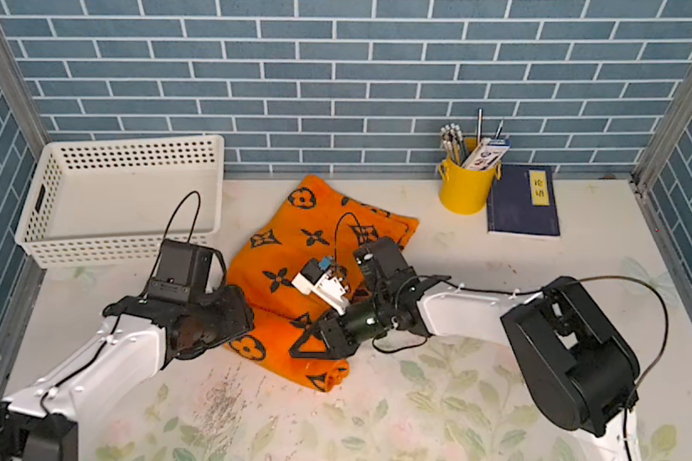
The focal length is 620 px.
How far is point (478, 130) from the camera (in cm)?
114.1
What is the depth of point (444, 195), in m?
1.18
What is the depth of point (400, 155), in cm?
123.4
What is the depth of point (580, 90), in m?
1.12
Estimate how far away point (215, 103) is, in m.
1.13
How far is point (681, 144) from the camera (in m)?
1.17
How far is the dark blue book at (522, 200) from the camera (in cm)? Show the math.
Physical span ~ 13.8 cm
Endpoints: (486, 200), (557, 200)
Span in the image = 557 - 486 = 71 px
Distance = focal length * physical span / span in the image = 620 * 13.8 / 71 = 120.5 cm
